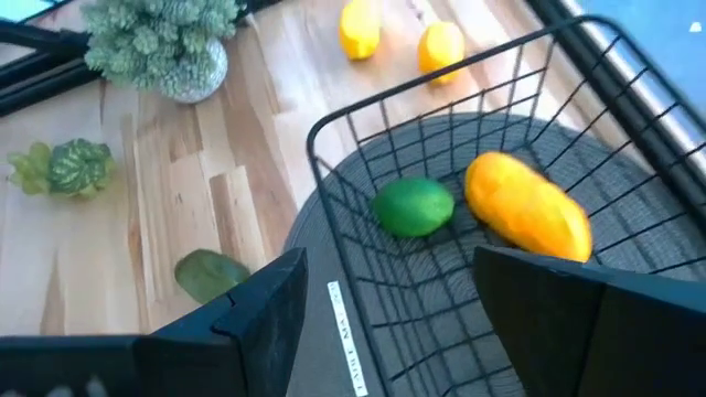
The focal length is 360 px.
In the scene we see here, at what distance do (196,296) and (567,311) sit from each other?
311 mm

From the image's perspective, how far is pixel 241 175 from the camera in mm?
393

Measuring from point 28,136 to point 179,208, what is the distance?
0.277m

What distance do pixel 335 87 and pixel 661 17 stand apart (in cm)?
35.0

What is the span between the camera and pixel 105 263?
38.5cm

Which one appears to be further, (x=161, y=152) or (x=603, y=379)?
(x=161, y=152)

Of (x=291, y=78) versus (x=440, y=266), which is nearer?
(x=440, y=266)

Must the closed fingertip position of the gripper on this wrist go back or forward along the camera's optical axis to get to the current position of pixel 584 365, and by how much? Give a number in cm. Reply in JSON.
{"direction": "back", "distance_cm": 4.7}

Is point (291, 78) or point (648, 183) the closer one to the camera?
point (648, 183)

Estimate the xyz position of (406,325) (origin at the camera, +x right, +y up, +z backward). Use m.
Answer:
(0.040, -0.109, -0.309)

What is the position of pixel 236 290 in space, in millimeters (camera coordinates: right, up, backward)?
(-26, -19, -75)

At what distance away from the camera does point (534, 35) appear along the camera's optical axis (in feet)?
0.817

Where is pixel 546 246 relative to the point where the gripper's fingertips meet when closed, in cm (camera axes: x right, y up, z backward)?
(13.2, -1.7, -16.4)

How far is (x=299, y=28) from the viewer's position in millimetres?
457

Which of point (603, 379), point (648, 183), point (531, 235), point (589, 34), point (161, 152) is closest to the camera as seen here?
point (603, 379)

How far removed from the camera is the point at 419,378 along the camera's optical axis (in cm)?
29.3

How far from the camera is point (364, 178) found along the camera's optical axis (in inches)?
14.37

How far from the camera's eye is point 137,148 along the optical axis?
434mm

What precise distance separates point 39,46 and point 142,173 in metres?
0.204

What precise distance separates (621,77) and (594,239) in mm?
166

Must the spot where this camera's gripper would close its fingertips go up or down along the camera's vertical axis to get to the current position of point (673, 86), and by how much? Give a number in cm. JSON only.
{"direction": "up", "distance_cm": 8.6}

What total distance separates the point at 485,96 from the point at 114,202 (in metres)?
0.434

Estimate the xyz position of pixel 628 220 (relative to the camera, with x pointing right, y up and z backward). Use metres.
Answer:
(0.231, -0.017, -0.305)

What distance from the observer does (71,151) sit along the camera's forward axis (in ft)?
1.199

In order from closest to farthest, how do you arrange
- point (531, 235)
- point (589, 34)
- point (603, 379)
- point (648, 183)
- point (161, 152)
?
1. point (603, 379)
2. point (531, 235)
3. point (648, 183)
4. point (589, 34)
5. point (161, 152)

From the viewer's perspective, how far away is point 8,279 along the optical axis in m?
0.399

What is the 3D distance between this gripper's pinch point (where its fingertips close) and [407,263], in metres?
0.224
